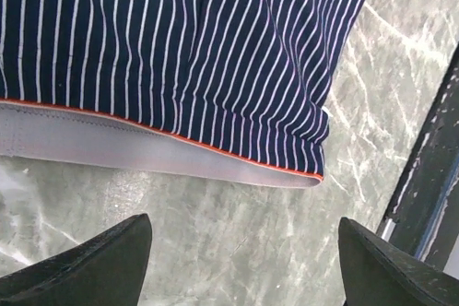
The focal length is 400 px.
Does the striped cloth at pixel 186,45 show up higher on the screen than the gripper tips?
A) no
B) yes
B)

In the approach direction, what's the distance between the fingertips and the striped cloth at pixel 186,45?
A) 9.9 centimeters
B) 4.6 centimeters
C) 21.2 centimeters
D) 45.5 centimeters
A)

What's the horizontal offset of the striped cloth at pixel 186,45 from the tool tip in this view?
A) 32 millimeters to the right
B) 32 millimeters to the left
B)

